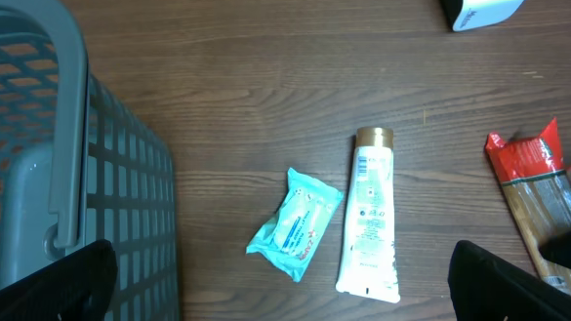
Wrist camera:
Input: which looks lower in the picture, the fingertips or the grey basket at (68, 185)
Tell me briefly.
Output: The fingertips are lower in the picture.
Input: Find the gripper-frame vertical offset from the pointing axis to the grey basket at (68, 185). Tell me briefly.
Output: Go 2.1 centimetres down.
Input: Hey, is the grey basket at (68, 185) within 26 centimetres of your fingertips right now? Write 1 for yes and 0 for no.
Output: 1
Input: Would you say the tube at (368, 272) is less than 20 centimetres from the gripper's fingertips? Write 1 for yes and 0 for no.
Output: 0
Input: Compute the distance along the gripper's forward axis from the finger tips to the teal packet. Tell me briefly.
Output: Roughly 23.6 centimetres ahead of the tips.
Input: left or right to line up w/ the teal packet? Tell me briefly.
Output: The teal packet? right.
